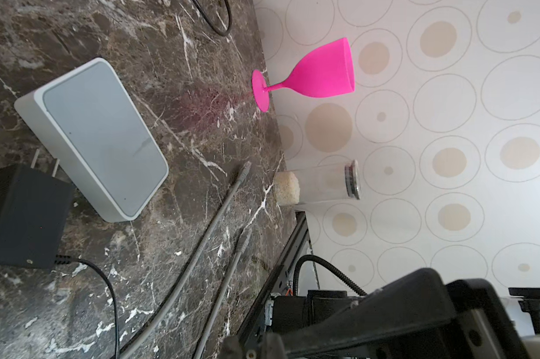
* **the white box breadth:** 0.070 m
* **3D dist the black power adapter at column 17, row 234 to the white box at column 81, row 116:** 0.082 m
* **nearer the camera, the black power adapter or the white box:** the black power adapter
